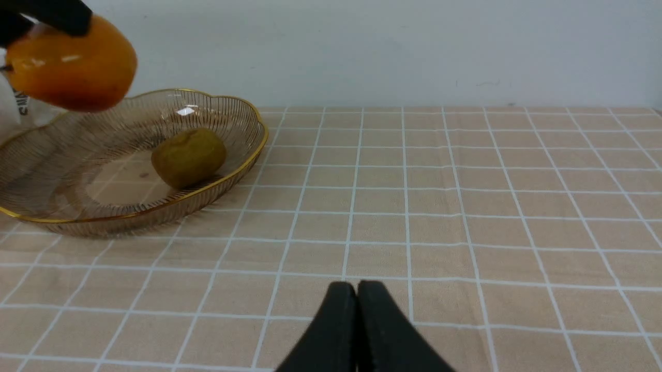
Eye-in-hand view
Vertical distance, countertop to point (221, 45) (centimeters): 7.7
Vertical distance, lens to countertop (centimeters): 24.5
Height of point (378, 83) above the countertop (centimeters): 2.9
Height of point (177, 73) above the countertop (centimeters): 4.1
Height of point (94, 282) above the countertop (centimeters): 0.0
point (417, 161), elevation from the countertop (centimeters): 0.0
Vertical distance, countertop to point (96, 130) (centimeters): 2.0
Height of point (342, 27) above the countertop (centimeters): 9.8
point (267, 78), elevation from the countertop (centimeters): 3.5
